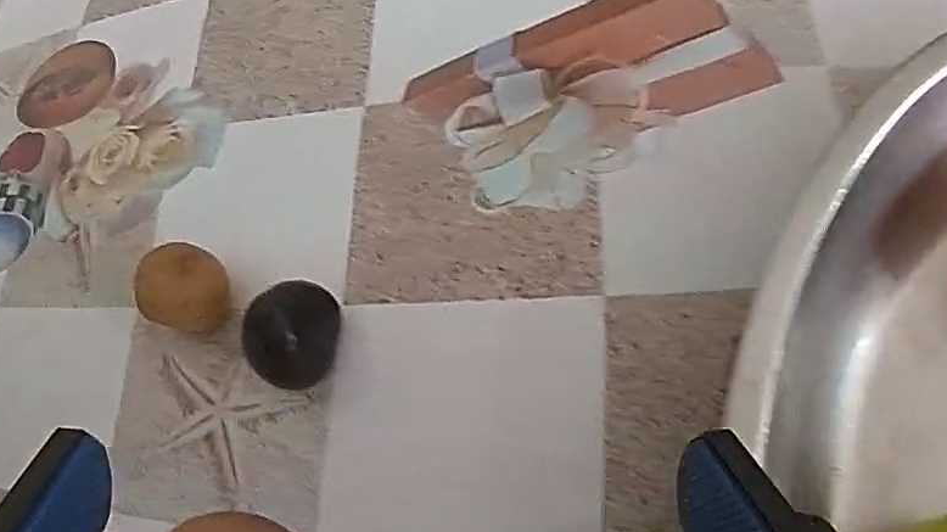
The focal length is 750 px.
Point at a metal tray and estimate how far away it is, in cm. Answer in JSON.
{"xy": [856, 236], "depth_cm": 13.7}
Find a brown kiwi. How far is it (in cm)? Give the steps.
Position in the image: (183, 287)
Edges: (171, 329), (198, 248)
Span in pixels = √((198 − 171)² + (329 − 248)²) = 85 px
Actual span ≈ 2.3 cm
Depth = focal length × actual span ÷ span in pixels = 750 × 2.3 ÷ 85 = 20.3 cm
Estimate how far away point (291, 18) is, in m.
0.248
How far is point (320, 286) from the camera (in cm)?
18.5
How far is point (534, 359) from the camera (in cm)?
17.3
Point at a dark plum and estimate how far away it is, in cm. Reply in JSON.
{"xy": [290, 334], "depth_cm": 17.4}
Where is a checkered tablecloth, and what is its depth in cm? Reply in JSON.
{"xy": [491, 358], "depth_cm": 17.7}
